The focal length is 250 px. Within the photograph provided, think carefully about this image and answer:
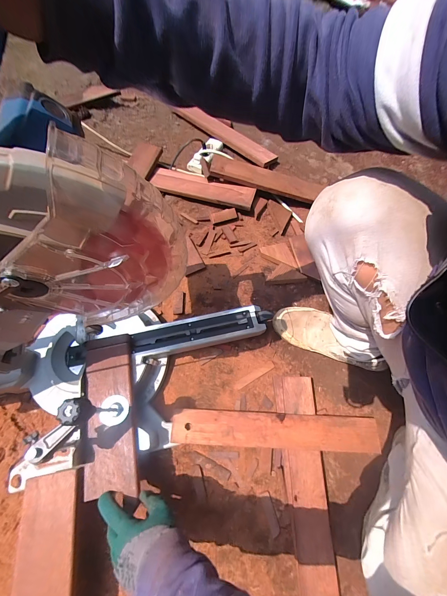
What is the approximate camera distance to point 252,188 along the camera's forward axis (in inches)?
31.12

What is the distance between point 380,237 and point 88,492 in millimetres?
586

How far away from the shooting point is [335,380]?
592mm

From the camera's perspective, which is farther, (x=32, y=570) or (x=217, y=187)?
(x=217, y=187)

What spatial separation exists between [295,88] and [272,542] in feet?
2.34

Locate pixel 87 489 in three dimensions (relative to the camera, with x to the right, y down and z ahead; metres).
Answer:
(-0.231, 0.326, 0.422)

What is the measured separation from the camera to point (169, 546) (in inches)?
13.24

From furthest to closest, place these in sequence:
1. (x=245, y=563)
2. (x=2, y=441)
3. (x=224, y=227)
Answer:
(x=224, y=227)
(x=2, y=441)
(x=245, y=563)

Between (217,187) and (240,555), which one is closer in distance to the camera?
(240,555)

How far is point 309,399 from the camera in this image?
0.55 metres

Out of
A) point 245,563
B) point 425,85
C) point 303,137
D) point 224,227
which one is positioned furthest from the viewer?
point 224,227

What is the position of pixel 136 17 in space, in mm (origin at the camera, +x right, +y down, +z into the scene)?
(-61, -195, 173)

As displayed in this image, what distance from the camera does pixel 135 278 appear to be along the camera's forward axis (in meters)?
0.28

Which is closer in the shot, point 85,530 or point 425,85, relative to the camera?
point 425,85

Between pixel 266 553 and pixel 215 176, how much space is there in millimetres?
922

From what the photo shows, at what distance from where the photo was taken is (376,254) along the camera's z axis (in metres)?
0.29

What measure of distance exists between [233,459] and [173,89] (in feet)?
2.05

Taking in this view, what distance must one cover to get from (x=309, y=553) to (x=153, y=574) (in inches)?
11.96

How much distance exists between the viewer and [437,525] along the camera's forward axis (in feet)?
0.79

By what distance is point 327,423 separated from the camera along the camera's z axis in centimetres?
52.1

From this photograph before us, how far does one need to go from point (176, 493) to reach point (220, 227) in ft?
2.22

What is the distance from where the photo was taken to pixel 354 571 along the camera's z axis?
455 mm

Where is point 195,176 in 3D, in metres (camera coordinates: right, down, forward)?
(-0.091, -0.397, 0.813)
